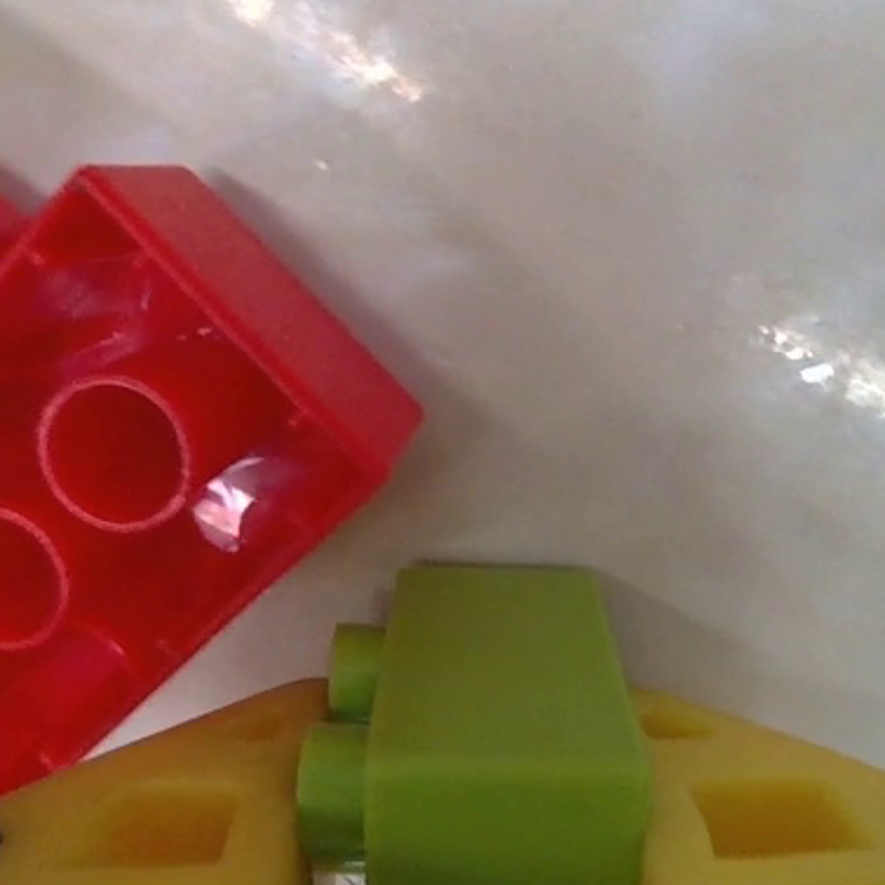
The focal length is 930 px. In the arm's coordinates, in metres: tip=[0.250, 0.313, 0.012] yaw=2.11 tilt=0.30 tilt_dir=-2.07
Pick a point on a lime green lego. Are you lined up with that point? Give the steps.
Lime green lego: at (508, 712)
Going straight down, the gripper lands at: (455, 729)
Error right in the image ≈ 0.007 m
Error up in the image ≈ 0.016 m
Image right, in the arm's axes = (cos(yaw), sin(yaw)) = (cos(2.11), sin(2.11)) = (-0.513, 0.858)
Image up, in the arm's axes = (-sin(yaw), cos(yaw)) = (-0.858, -0.513)
Move = error right × image right + error up × image up = 0.007 × (-0.513, 0.858) + 0.016 × (-0.858, -0.513) = (-0.017, -0.002) m
New position = tip + move = (0.250, 0.313) + (-0.017, -0.002) = (0.233, 0.311) m
Length of the move = √((-0.017)² + (-0.002)²) = 0.017 m
Lined up (within 0.02 m)? 0.017 < 0.02, so yes
